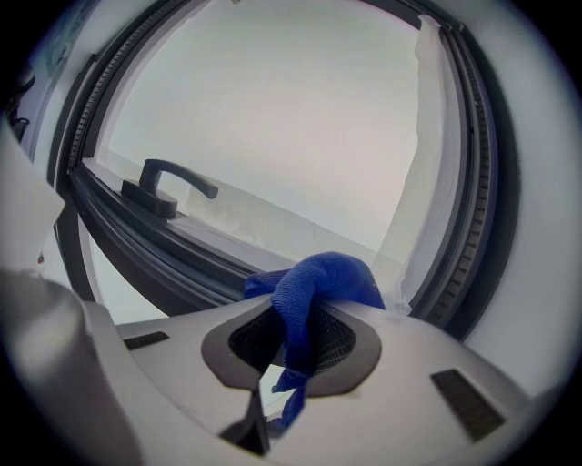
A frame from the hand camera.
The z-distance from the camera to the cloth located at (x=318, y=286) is 9 cm.
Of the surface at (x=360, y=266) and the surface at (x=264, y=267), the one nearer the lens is the surface at (x=360, y=266).
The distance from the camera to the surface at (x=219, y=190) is 15 cm.
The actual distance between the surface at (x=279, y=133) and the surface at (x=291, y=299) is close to 17 cm.
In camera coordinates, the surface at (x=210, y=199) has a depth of 16 cm.
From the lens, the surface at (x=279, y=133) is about 14 cm away.
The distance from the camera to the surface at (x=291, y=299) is 8 cm.
